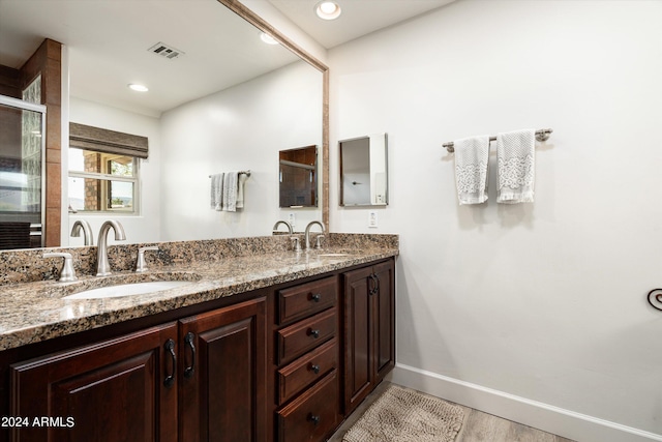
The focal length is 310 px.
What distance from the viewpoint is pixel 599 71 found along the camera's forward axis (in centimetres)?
156

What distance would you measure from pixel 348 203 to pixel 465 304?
1064 mm

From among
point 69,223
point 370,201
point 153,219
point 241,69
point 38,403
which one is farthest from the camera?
point 370,201

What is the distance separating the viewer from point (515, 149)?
1671 millimetres

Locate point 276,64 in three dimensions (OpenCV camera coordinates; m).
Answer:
(-0.37, -1.06, 2.10)

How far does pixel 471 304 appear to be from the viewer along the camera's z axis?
6.20 ft

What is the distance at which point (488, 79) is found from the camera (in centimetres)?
185

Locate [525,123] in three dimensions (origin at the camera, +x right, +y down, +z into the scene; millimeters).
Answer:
(1092, -545, 1727)

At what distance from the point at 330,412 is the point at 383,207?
131 centimetres

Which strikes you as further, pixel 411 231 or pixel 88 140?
pixel 411 231

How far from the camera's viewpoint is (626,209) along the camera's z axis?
4.93 ft

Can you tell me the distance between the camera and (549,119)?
1666 millimetres

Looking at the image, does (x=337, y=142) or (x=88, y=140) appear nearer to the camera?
(x=88, y=140)

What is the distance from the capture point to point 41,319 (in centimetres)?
65

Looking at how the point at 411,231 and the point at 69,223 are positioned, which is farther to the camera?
the point at 411,231

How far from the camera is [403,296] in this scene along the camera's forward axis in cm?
212

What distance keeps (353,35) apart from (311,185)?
1.16 metres

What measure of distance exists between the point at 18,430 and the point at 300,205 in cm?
182

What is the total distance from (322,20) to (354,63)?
0.38 meters

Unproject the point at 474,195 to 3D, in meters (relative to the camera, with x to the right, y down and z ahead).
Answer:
(0.83, -0.15, 1.78)

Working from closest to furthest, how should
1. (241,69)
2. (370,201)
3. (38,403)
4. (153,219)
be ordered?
1. (38,403)
2. (153,219)
3. (241,69)
4. (370,201)

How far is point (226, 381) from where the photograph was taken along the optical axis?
3.16 feet

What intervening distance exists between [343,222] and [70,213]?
1.64 metres
